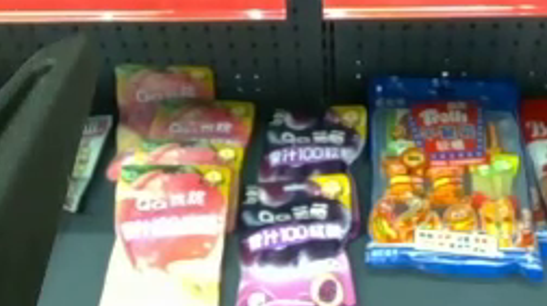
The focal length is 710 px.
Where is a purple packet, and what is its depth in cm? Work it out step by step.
Location: (294, 213)
Opposite edges: (241, 252), (343, 249)
Size in pixels = sqrt((343 - 241)^2 + (252 - 249)^2) = 102 px
True size ≈ 9.5 cm
Distance from the camera = focal length * true size / size in pixels = 710 * 9.5 / 102 = 66.1 cm
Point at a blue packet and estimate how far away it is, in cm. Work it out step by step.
Location: (454, 224)
Opposite edges: (374, 175), (524, 179)
Size in pixels = sqrt((524 - 374)^2 + (179 - 175)^2) = 150 px
True size ≈ 14.5 cm
Distance from the camera = focal length * true size / size in pixels = 710 * 14.5 / 150 = 68.6 cm
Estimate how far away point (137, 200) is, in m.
0.685
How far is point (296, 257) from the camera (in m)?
0.656
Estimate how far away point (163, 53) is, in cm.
80.0
